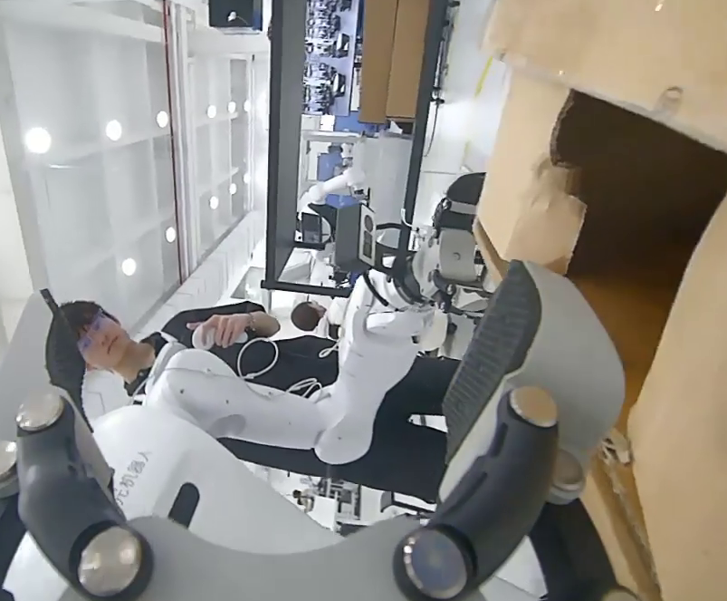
### How far from the camera would you say the point at (415,121) is?
90.8 centimetres.

### Is the point at (464,276) in excess of 85 centimetres from the lens? (Y/N)
N.

### Tell me: the point at (47,516) or the point at (376,303), which is nearer the camera?
The point at (47,516).

### From where this photo was taken, how far away is the point at (69,569)?
5.6 centimetres.

### Estimate the camera's range to the point at (411,56).
86.6 centimetres.

### Estimate depth: the point at (385,333).
62.7 centimetres.

